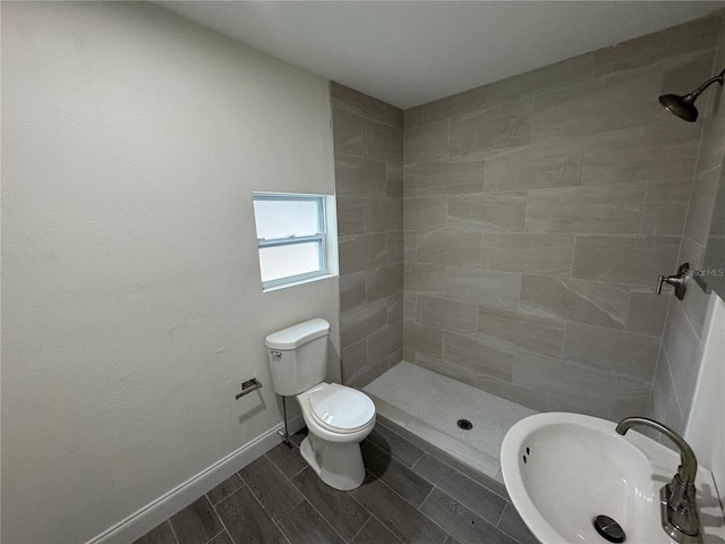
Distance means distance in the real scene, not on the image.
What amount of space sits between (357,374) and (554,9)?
2.42 m

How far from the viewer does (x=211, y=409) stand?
1.54m

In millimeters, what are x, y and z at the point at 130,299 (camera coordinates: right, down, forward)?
(-987, 118, 1225)

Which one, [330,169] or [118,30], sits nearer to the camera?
[118,30]

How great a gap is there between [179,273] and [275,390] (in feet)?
2.84

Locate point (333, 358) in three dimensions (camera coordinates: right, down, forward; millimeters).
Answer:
(-215, 646, 2141)

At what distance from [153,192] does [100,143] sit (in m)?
0.23

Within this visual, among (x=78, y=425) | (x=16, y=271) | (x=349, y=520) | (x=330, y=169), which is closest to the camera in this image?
(x=16, y=271)

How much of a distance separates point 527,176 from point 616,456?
1.57 m

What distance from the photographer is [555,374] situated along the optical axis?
195 cm

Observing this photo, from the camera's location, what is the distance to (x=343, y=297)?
2127 mm

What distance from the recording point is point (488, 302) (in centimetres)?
218

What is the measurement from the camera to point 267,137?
1.58 m

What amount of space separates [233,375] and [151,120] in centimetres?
129

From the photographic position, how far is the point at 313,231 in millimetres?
2023

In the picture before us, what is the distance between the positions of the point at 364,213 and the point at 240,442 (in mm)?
1683

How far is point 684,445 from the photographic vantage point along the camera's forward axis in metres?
0.64

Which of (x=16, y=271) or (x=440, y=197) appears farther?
(x=440, y=197)

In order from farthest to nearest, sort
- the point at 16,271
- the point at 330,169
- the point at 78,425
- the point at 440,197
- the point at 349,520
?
the point at 440,197 > the point at 330,169 > the point at 349,520 > the point at 78,425 > the point at 16,271

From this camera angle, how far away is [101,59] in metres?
1.08

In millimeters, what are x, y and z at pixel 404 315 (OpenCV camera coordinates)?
(404, 415, 2732)

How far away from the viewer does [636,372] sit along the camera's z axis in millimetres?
1668

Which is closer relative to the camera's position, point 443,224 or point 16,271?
point 16,271
